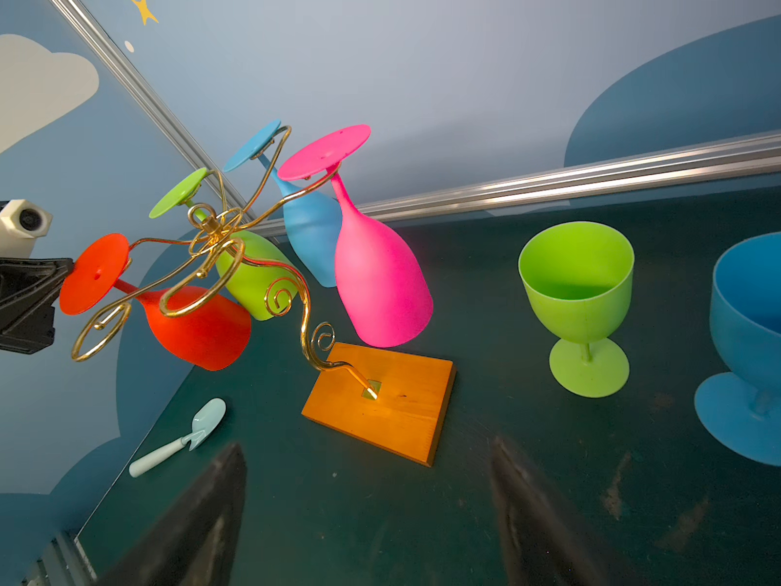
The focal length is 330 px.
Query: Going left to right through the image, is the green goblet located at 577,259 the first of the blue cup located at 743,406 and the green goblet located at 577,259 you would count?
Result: yes
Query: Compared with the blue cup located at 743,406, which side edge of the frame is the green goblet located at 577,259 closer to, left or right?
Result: left
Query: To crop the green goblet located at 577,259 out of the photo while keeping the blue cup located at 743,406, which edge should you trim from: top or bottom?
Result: top
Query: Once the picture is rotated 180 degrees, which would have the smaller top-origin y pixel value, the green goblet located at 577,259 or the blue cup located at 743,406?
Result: the blue cup
